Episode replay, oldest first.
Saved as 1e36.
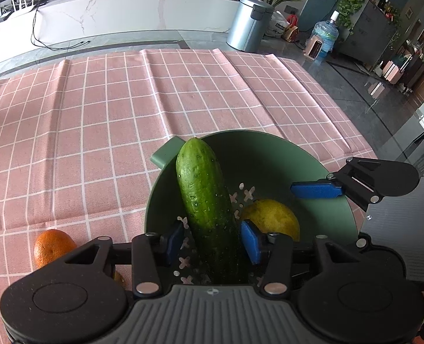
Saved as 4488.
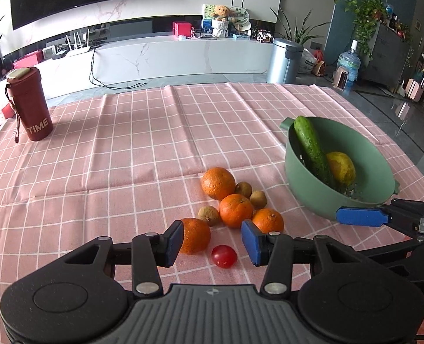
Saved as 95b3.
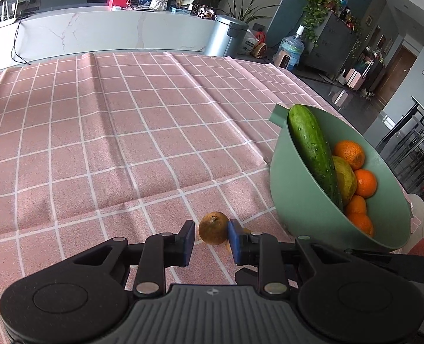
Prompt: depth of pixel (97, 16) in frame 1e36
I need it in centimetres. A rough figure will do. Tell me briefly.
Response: Close to 101 cm.

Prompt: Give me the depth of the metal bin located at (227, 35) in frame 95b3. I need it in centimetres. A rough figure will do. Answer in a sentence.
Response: That's 131 cm.

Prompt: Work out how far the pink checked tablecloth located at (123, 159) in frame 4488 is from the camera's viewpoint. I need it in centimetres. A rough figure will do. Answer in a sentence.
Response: That's 35 cm.

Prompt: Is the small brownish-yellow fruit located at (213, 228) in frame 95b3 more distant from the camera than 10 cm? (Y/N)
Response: Y

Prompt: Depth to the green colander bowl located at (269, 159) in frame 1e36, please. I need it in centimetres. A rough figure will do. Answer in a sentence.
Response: Its depth is about 23 cm.

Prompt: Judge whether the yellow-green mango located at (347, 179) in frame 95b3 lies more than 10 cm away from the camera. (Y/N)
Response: Y

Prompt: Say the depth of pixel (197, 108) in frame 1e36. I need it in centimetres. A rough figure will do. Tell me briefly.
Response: 33 cm, roughly.

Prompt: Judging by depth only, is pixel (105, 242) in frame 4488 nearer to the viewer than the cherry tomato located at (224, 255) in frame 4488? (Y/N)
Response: Y

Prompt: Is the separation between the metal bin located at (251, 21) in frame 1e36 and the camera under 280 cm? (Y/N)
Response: Y

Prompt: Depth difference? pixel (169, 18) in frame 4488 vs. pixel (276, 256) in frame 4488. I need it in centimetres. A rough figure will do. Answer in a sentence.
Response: Pixel (169, 18) in frame 4488 is 141 cm farther back.

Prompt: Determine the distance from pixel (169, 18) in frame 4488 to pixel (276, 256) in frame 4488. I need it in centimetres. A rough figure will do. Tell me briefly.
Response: About 198 cm.

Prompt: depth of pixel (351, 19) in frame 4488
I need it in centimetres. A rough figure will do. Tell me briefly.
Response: Roughly 176 cm.

